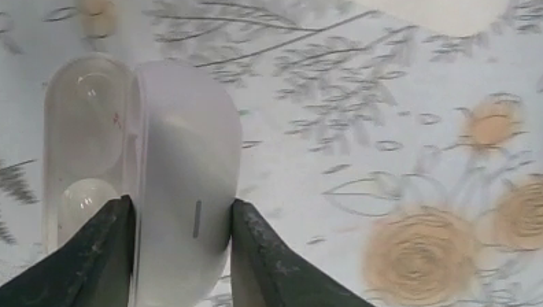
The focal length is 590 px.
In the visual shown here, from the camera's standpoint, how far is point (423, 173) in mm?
211

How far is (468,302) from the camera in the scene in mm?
231

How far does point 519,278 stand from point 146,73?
16.6cm

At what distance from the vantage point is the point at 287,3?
186 millimetres

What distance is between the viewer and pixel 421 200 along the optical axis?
0.215 metres

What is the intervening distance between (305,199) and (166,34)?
0.244ft

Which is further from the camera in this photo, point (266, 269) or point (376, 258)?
point (376, 258)

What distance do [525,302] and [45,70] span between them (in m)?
0.192

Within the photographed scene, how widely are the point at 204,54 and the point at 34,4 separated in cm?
5.7

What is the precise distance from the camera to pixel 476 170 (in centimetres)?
21.2

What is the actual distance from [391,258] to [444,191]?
0.031m

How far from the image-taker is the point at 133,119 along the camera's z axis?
0.136m

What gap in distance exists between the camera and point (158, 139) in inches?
4.91

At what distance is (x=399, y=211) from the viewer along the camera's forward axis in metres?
0.215

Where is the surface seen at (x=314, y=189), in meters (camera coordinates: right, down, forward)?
(0.014, 0.013, 0.210)

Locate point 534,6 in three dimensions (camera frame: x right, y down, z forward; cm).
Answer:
(8.1, -4.6, 19.4)

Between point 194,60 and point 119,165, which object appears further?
point 194,60

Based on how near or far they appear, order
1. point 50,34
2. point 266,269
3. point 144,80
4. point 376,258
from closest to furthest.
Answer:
point 266,269
point 144,80
point 50,34
point 376,258

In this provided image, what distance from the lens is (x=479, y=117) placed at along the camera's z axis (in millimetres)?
206

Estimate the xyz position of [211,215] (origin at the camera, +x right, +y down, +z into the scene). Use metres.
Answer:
(-0.014, 0.015, 0.138)

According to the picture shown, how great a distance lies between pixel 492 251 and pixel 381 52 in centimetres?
8.5

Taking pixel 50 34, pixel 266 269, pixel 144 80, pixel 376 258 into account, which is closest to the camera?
pixel 266 269
